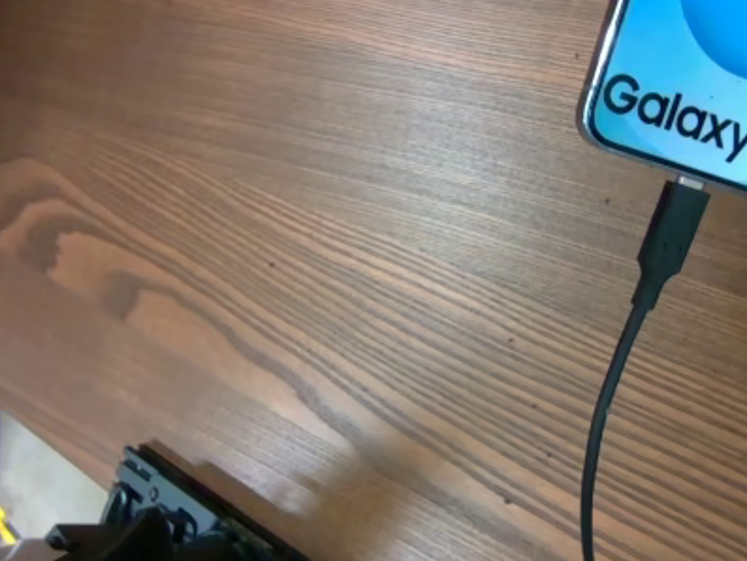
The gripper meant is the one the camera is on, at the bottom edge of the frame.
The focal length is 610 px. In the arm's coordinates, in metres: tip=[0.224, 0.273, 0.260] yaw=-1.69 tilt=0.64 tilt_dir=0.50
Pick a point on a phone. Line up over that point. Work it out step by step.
Phone: pixel (729, 70)
Going straight down, the gripper lands at: (657, 423)
Offset right in the picture ~ 0.041 m
Offset up in the picture ~ 0.101 m
Picture right, in the arm's axes = (cos(yaw), sin(yaw)) = (cos(-1.69), sin(-1.69)) = (-0.119, -0.993)
Picture up, in the arm's axes = (-sin(yaw), cos(yaw)) = (0.993, -0.119)
Move = offset right * picture right + offset up * picture up = 0.041 * (-0.119, -0.993) + 0.101 * (0.993, -0.119) = (0.095, -0.053) m
Target = tip + move = (0.224, 0.273) + (0.095, -0.053) = (0.319, 0.220) m
Length of the move = sqrt(0.095**2 + (-0.053)**2) = 0.109 m
Lined up already (within 0.02 m)? 0.109 >= 0.02, so no
